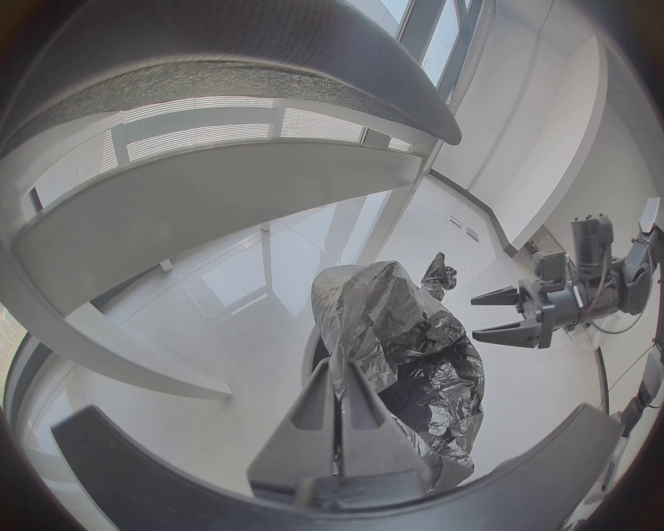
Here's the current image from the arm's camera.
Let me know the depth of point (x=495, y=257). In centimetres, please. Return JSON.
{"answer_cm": 106.0}

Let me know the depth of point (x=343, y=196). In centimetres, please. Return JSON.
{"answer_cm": 11.9}

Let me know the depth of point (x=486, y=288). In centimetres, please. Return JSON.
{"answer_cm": 75.6}

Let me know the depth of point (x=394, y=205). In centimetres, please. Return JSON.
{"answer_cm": 23.9}

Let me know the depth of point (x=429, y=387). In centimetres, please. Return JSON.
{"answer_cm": 18.9}

